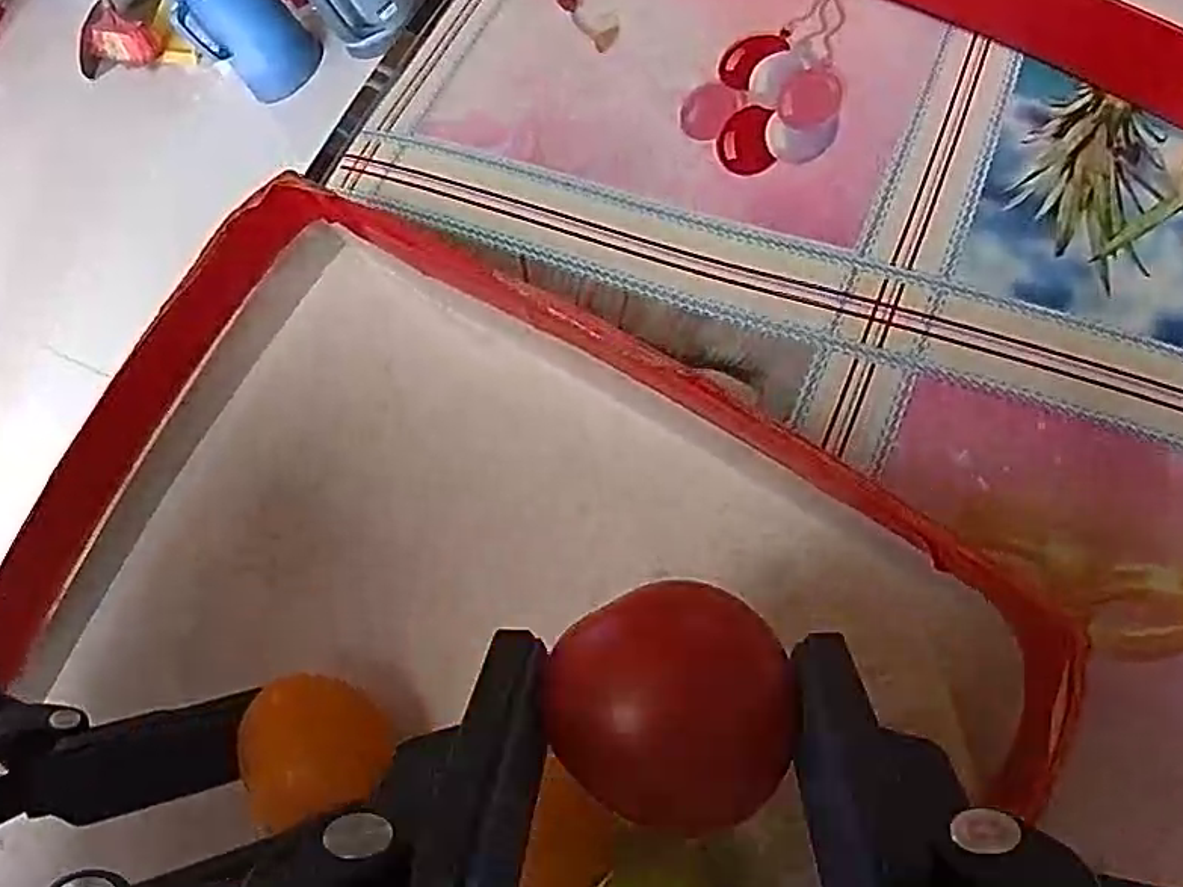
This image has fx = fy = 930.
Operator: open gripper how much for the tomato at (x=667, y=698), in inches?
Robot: About 1.2 in, judging by the image.
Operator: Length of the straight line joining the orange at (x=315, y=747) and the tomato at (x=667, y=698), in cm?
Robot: Approximately 8.1 cm.
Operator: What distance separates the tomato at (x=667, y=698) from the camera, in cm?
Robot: It's roughly 10.3 cm from the lens.
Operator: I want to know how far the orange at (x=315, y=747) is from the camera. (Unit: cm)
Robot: Its depth is about 14.9 cm.
